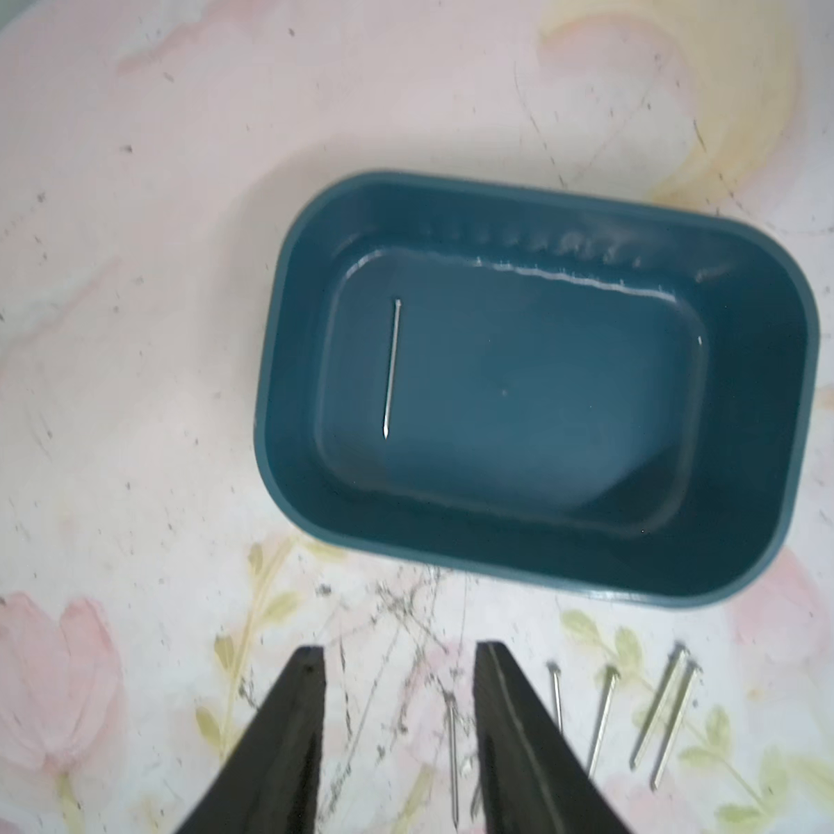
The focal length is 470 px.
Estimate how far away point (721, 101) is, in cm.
26.8
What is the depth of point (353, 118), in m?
0.281
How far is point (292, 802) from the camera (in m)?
0.071
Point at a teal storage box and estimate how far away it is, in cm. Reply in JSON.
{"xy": [292, 374], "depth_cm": 24.2}
